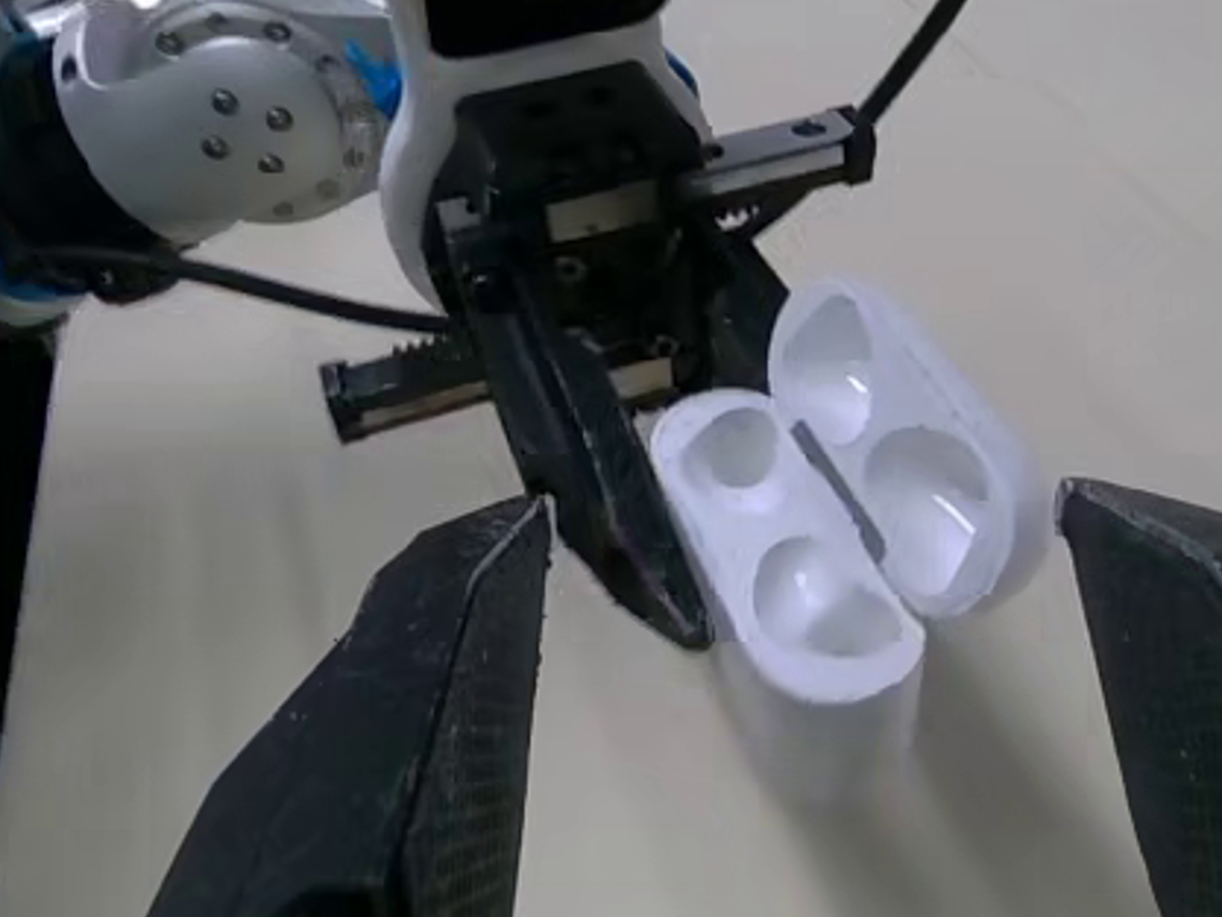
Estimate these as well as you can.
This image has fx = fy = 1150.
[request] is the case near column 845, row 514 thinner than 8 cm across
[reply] yes
